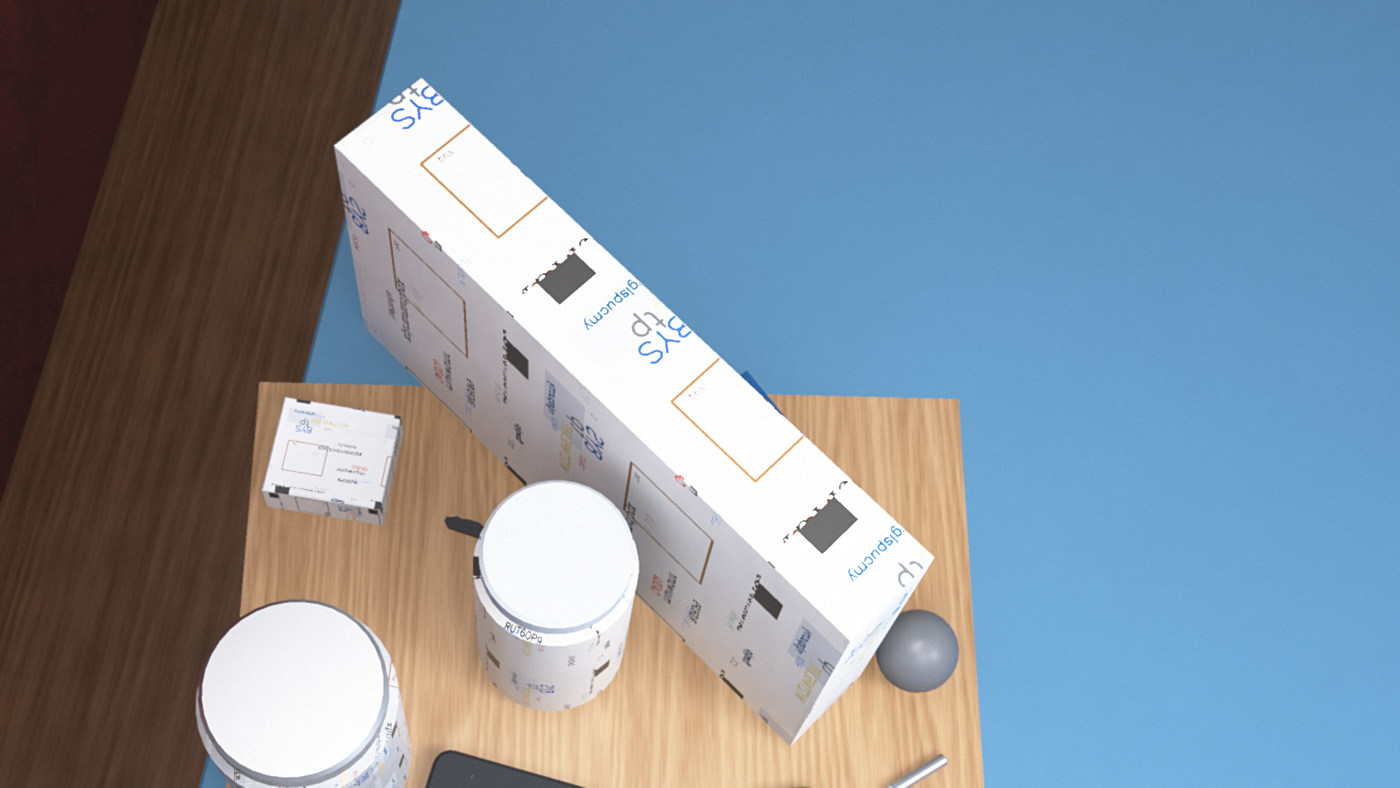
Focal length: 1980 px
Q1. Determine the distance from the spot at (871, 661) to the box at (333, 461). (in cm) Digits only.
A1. 29.9

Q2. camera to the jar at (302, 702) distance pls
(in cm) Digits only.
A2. 85.9

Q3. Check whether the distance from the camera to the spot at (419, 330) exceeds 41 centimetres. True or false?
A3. True.

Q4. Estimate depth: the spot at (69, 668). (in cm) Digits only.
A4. 167.1

